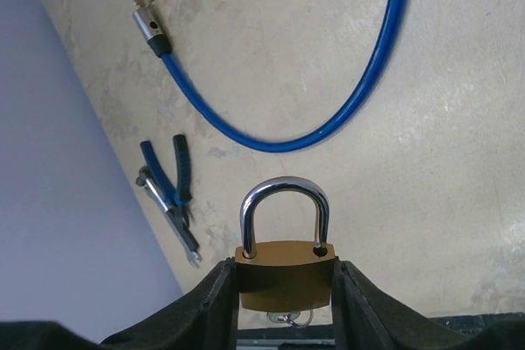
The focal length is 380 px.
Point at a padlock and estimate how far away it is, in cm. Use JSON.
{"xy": [284, 267], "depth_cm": 14.6}
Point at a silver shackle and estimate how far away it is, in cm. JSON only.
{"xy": [281, 184], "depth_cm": 14.9}
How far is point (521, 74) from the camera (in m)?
0.257
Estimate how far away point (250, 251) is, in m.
0.152
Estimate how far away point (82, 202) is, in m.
0.673
